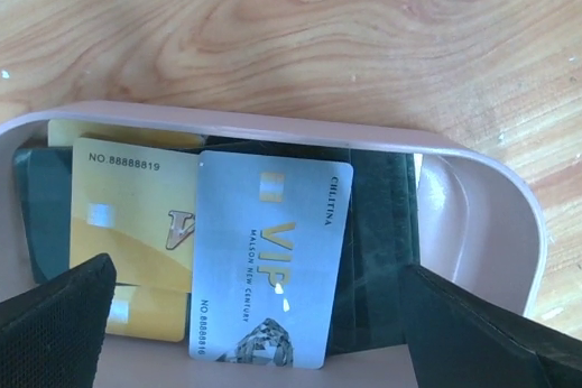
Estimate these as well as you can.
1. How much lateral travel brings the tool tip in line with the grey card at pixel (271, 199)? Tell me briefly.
About 5 millimetres right.
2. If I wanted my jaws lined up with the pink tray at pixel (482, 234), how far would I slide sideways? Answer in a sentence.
That's 88 millimetres right.
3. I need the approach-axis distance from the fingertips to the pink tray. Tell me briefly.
Roughly 34 millimetres.
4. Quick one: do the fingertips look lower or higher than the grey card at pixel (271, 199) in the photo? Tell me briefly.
The fingertips are lower in the photo.
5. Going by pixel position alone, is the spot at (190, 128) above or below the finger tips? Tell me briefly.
The spot at (190, 128) appears above the finger tips in the picture.
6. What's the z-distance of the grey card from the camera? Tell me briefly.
About 172 millimetres from the camera.
